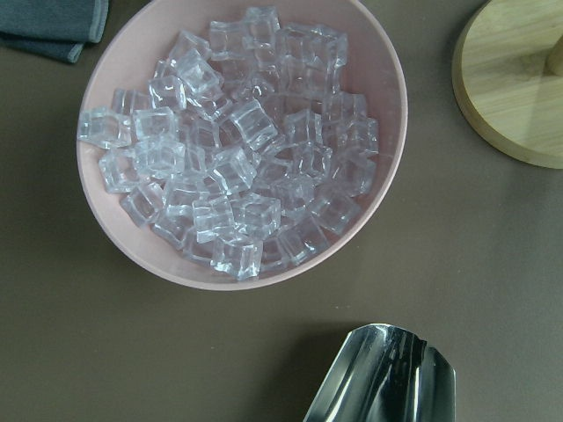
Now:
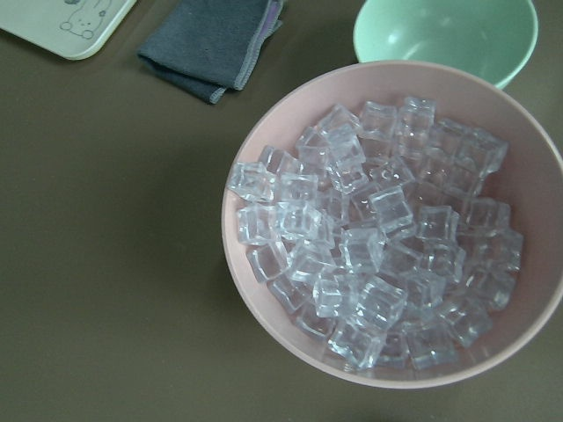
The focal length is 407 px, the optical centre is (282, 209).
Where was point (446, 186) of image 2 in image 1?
[306, 91]
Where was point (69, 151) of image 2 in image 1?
out of view
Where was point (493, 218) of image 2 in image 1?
[350, 110]
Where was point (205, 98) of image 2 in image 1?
[63, 59]
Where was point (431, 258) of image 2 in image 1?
[301, 162]
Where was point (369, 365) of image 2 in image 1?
[252, 273]
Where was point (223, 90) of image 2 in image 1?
[79, 46]
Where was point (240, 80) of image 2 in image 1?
[95, 31]
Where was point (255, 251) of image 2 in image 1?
[129, 198]
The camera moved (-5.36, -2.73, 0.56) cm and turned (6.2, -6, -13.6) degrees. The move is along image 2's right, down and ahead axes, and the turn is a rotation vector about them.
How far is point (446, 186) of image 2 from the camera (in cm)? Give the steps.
Same point in image 1: (306, 91)
Lens distortion: small
Corrected for the turn = (306, 91) rotated by (-6.2, 6, 13.6) degrees = (370, 150)
Parallax in x = 370 - 446 = -76 px
Pixels from centre = 370 - 282 = 88 px
Depth = (focal length * move right - pixels from centre * move ahead) / parallax = (407 * (-5.36) - 88 * 0.56) / (-76) = (-2181.52 - 49.28) / (-76) = -2230.8 / (-76) = 29.4 cm
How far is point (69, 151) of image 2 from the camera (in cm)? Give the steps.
Same point in image 1: out of view, so can't triangulate
Depth by eye ~ 44.1 cm
